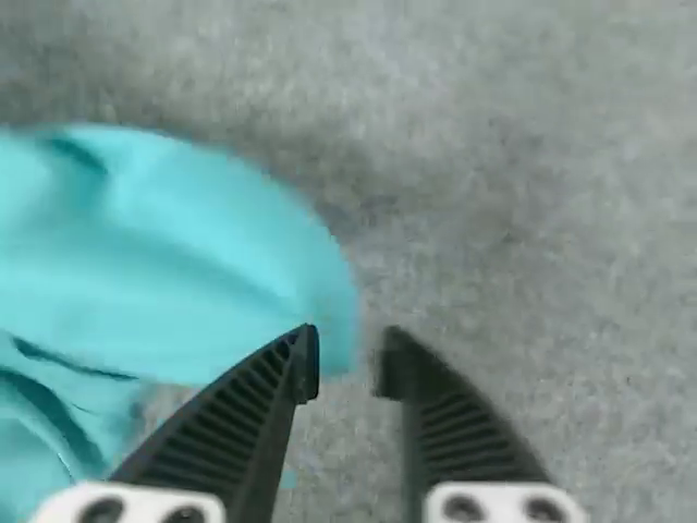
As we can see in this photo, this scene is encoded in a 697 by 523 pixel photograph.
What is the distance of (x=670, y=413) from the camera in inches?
11.43

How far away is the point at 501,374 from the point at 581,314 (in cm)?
6.0

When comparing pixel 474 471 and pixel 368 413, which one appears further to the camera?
pixel 368 413

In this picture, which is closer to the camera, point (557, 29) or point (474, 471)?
point (474, 471)

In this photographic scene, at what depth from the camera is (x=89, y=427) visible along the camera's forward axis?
233 millimetres

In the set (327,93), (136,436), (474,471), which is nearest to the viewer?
(474,471)

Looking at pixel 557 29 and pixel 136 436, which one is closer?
pixel 136 436

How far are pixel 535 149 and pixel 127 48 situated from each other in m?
0.240

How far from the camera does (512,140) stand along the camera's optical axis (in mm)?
295

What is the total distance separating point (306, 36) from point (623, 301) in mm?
243

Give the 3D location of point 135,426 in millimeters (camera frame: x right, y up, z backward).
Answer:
(-108, -81, -242)

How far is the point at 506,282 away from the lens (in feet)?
0.937

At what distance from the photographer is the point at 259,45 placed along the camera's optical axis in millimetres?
281

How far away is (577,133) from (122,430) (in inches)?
11.90

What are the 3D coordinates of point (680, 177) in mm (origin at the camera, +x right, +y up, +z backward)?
(202, 53, -307)

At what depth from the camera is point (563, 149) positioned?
29.9 cm

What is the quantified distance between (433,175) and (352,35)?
3.75 inches

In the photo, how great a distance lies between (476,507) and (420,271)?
0.209 meters

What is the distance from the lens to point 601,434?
28.3cm

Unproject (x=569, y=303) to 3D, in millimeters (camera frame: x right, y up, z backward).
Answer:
(125, -24, -289)

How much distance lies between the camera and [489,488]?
0.076m

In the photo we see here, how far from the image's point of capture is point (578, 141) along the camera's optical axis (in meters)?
0.301

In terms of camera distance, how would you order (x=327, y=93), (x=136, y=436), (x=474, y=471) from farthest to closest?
(x=327, y=93), (x=136, y=436), (x=474, y=471)
